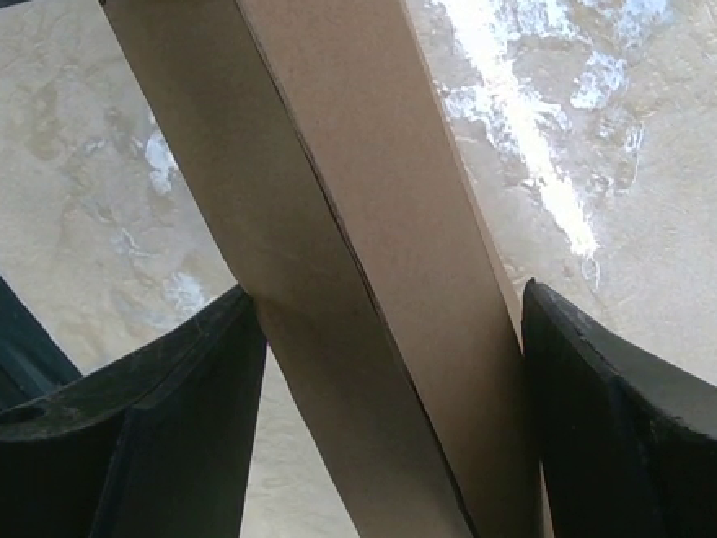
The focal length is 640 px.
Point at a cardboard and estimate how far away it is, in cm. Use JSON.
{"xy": [282, 77], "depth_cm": 8.6}
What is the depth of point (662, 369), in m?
0.093
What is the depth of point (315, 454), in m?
0.249
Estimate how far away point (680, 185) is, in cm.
22.8
